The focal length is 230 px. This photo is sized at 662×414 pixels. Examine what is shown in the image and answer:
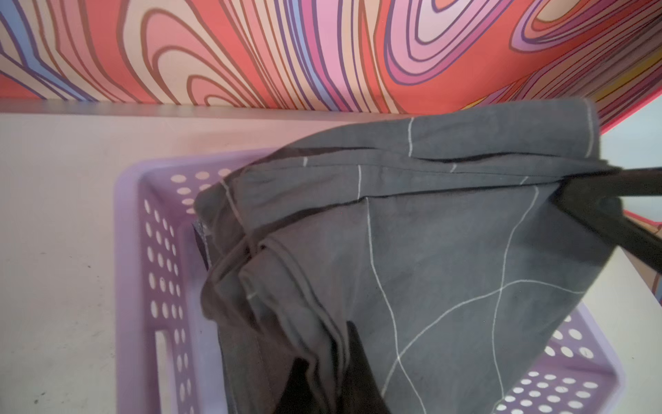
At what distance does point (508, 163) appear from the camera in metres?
0.124

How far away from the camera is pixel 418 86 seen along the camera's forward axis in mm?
375

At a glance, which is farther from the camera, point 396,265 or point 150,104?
point 150,104

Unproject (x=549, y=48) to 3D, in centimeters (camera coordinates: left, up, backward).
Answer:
(-36.6, 24.5, -38.7)

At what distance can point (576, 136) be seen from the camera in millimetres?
128

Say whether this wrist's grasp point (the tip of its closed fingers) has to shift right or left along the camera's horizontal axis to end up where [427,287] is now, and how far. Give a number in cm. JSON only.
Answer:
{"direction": "right", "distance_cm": 5.3}

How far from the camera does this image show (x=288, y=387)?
0.063 metres

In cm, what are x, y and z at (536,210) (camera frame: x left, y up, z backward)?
(-12.2, -0.4, -13.7)

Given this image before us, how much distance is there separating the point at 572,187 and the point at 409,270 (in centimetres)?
10.3

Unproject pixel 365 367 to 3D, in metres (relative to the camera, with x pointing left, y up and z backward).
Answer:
(-0.010, -0.046, -0.069)

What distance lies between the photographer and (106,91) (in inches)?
9.73

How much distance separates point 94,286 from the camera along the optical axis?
0.176 meters

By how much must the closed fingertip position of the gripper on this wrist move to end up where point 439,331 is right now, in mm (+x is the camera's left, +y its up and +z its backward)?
(-62, -18, -37)

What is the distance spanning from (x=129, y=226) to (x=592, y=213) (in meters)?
0.257

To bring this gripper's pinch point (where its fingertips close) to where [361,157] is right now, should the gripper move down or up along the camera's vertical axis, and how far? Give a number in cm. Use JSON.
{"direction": "up", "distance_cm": 7.0}

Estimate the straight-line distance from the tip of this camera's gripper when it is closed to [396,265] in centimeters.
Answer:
4.5

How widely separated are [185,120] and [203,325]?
0.201m

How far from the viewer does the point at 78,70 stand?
0.736 feet

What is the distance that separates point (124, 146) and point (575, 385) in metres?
0.459

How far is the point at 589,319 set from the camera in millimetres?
211

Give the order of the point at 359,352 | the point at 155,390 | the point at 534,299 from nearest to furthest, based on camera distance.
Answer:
the point at 359,352, the point at 155,390, the point at 534,299

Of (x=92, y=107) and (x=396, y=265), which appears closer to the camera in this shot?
(x=396, y=265)

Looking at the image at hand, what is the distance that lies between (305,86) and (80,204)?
26.1cm

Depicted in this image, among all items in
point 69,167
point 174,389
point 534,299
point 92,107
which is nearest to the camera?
point 174,389

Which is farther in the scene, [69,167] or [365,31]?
[365,31]

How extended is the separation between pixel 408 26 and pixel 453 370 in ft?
1.100

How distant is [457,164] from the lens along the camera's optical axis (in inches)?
4.75
